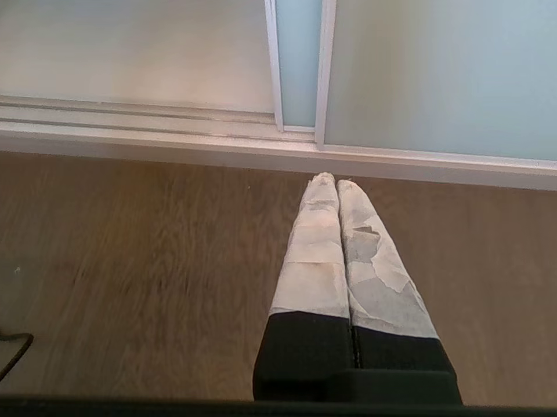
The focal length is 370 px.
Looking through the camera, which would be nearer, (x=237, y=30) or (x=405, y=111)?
(x=405, y=111)

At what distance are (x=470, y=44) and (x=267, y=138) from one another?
0.421 m

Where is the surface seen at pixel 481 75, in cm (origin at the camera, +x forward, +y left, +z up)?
(56.5, -31.9, 20.9)

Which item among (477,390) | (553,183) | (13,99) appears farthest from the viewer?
(13,99)

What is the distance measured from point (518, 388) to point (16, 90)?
3.989ft

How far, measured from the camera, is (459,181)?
0.808 metres

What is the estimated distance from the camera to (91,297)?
740 millimetres

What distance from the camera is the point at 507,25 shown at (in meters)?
0.485

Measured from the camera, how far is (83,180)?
2.807 feet

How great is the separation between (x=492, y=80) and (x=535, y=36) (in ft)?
0.283

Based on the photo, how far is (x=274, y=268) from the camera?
0.752m

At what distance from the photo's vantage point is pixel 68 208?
82.6cm

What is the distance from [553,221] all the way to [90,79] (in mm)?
1090

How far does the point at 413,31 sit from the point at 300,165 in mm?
378

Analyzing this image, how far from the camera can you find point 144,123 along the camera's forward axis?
0.829m

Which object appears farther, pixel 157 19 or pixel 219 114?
pixel 157 19

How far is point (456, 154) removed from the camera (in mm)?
743

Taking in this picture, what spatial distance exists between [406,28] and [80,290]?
738mm

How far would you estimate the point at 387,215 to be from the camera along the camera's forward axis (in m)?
0.792

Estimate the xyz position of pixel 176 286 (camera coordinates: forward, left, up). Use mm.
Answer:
(742, 199, -154)

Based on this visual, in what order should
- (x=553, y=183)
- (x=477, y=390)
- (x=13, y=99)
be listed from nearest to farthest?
1. (x=477, y=390)
2. (x=553, y=183)
3. (x=13, y=99)

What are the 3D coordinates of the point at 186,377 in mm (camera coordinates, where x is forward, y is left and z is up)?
(670, 162, -301)

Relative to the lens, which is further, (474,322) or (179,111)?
(179,111)
